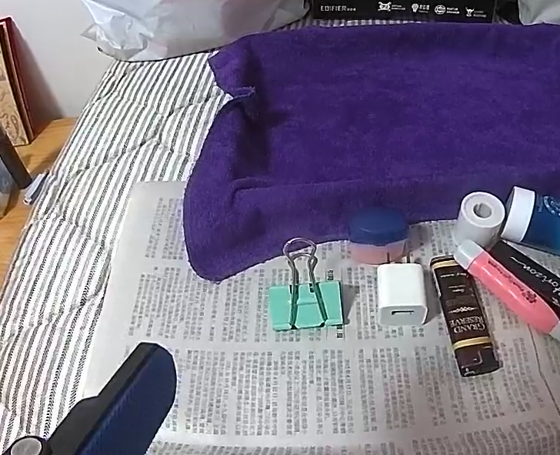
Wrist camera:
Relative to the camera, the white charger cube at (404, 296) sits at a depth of 10.0 in.
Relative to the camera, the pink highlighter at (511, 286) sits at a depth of 10.0 in.
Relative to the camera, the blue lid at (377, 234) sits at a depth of 10.7 in.
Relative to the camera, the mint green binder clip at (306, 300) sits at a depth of 10.7 in.
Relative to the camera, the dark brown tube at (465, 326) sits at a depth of 9.8 in.
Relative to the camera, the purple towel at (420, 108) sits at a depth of 14.9 in.
